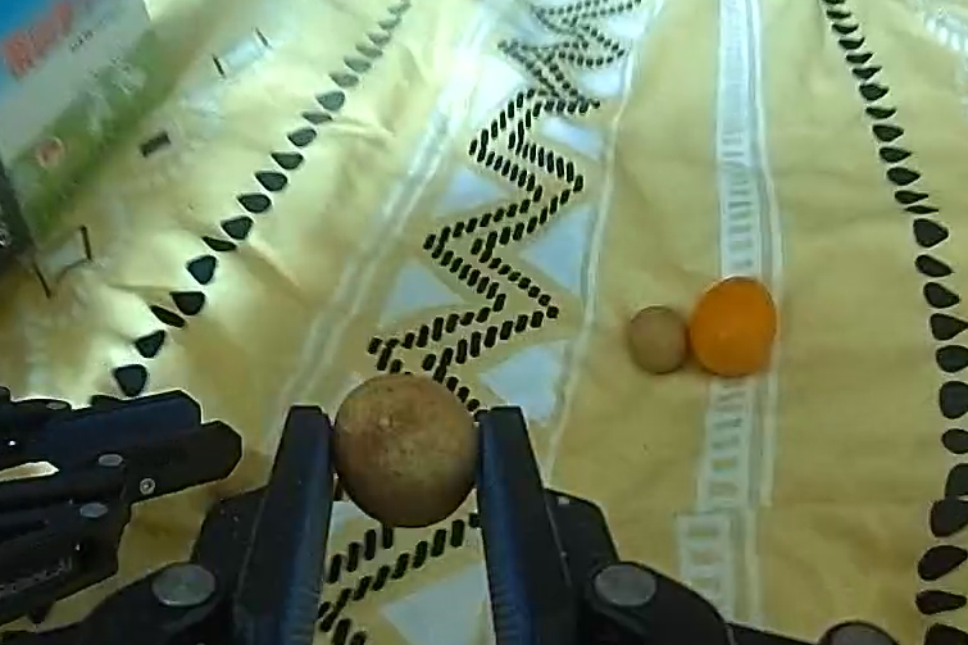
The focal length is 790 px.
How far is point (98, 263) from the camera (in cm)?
37.0
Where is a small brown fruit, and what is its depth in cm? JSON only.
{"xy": [659, 340], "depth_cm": 28.0}
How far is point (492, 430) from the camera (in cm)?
10.8
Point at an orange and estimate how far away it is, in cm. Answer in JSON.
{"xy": [734, 327], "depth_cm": 26.6}
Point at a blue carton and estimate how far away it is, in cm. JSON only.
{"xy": [22, 36], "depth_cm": 37.3}
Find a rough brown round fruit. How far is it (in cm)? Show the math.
Location: (407, 453)
Edge pixels: (406, 373), (406, 528)
Size in the image = 528 - 373 = 155 px
True size ≈ 2.2 cm
Distance = focal length · true size / size in the image = 790 · 2.2 / 155 = 11.2 cm
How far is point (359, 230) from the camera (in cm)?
36.9
